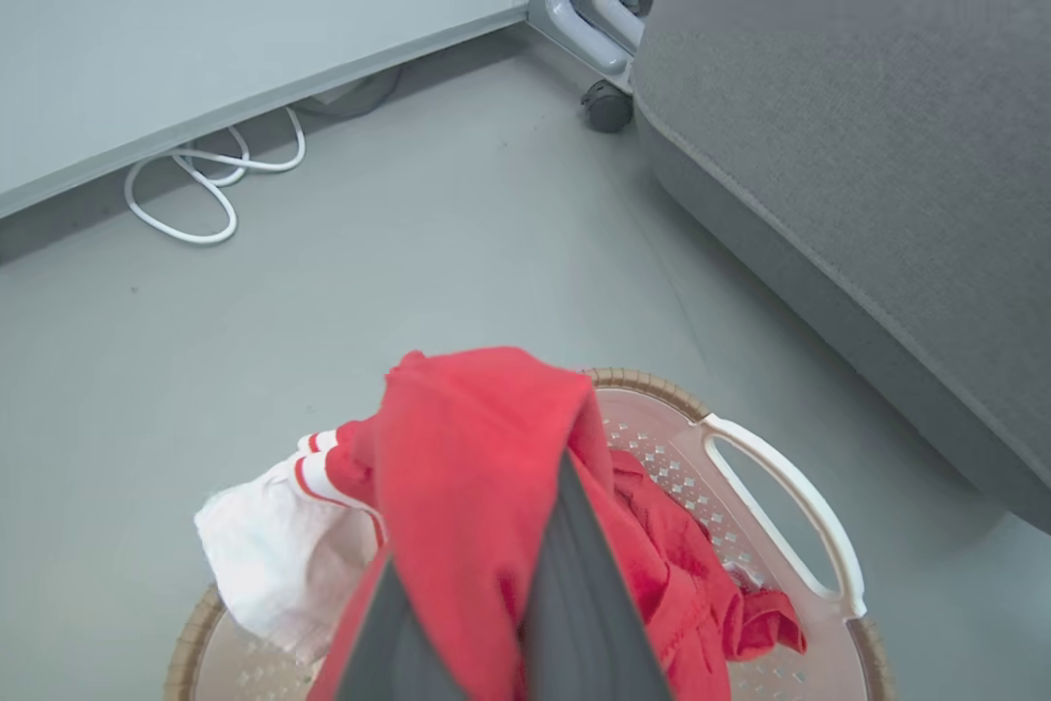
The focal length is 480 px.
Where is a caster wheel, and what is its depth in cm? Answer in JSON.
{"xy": [606, 105], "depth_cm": 58.3}
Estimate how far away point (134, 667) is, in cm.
30.8
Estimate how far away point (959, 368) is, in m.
0.311
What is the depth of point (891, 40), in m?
0.266
